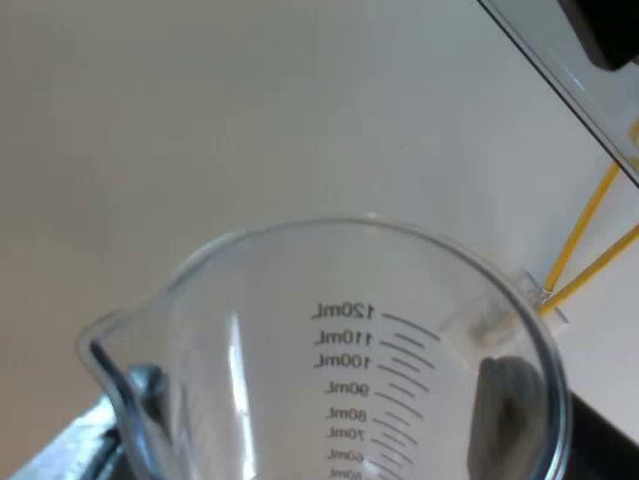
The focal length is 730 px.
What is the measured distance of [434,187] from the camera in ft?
2.888

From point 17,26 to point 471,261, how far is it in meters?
0.620

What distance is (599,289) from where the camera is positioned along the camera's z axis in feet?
2.759

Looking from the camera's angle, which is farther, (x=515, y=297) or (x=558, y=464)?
(x=515, y=297)

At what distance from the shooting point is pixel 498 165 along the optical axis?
868mm

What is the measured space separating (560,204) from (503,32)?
0.688ft

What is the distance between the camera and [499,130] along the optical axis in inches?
34.18

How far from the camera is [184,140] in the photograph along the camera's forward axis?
0.914 meters

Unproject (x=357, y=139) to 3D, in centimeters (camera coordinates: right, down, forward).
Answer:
(4.6, -12.2, 89.5)

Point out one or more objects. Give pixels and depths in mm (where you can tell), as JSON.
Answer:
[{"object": "knob", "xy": [614, 3], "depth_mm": 134}, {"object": "clear measuring glass", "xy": [365, 367]}]

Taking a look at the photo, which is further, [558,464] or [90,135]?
[90,135]

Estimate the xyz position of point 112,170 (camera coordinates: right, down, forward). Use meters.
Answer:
(-0.257, -0.086, 0.915)

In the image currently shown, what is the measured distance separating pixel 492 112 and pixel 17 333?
2.084ft

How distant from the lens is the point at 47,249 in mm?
913

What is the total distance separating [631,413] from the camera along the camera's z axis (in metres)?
0.833

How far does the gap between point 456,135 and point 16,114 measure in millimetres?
536

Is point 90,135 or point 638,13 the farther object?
point 90,135

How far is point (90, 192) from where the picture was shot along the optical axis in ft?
2.999
